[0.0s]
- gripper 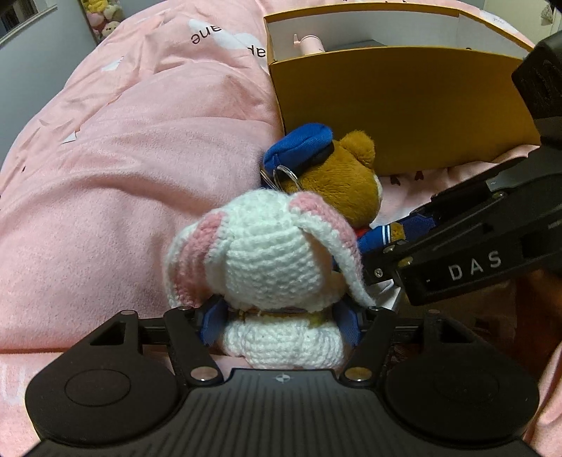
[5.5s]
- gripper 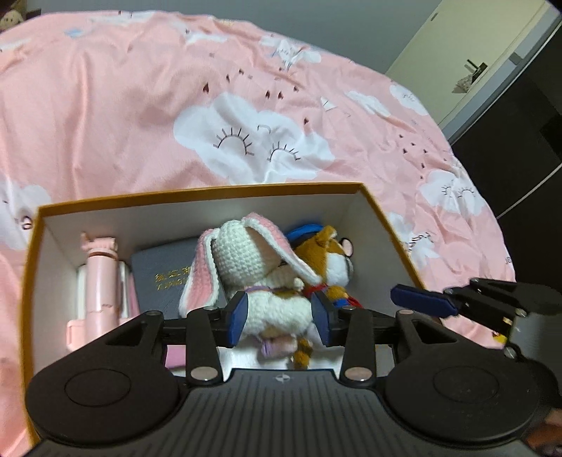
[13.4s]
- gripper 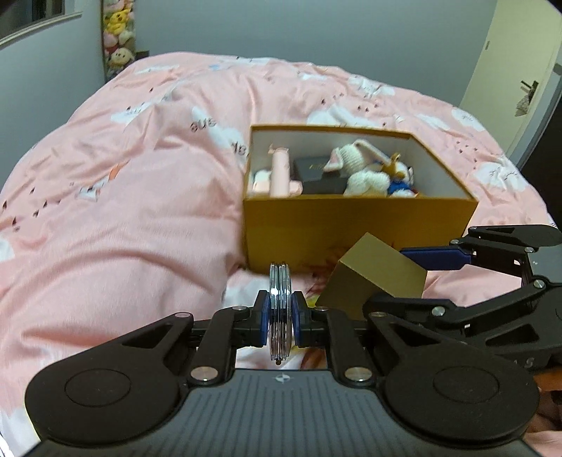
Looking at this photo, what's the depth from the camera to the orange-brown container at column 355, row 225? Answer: 27.8 cm
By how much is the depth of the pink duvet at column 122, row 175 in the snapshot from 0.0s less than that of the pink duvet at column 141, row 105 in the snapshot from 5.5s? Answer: 14.7 cm
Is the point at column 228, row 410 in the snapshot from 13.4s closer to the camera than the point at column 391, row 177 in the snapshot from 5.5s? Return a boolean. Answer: True
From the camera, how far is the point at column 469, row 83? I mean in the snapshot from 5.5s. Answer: 136.8 cm
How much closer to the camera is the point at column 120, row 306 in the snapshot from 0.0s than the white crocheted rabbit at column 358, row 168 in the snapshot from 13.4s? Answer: 31.2 cm
